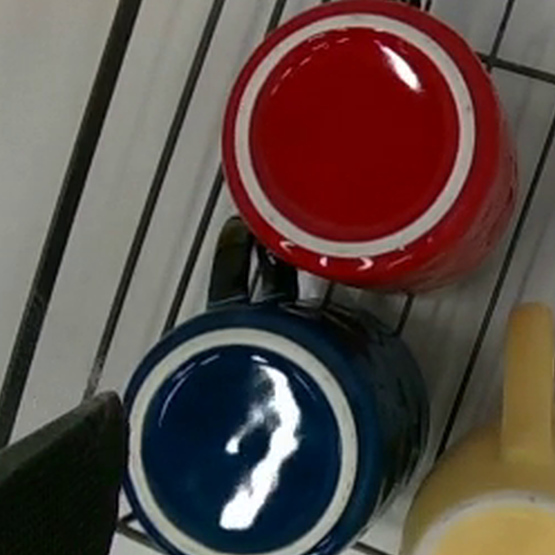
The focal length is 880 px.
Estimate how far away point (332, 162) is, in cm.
24.9
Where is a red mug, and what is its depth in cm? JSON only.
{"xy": [370, 153], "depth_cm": 24.7}
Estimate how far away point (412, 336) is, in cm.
34.9
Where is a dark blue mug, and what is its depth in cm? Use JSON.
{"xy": [280, 412], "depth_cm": 25.1}
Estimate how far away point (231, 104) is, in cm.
25.6
